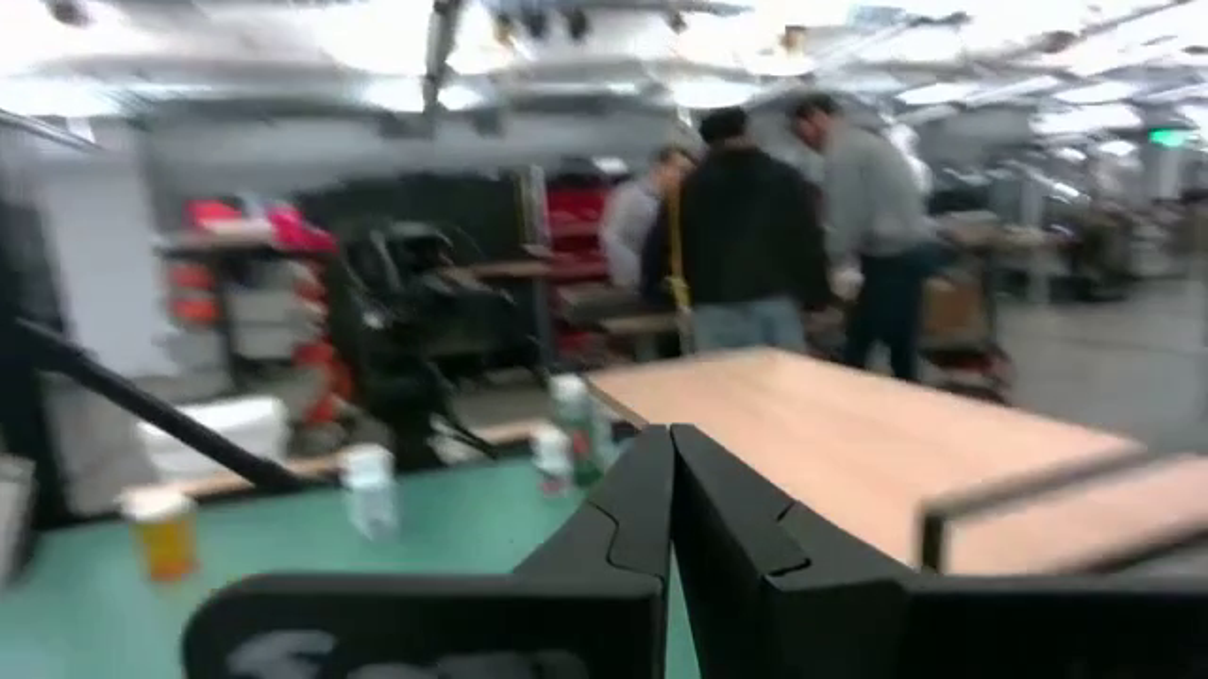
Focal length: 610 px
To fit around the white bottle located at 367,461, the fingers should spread 4.4 centimeters.
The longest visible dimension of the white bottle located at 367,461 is 9.0 centimeters.
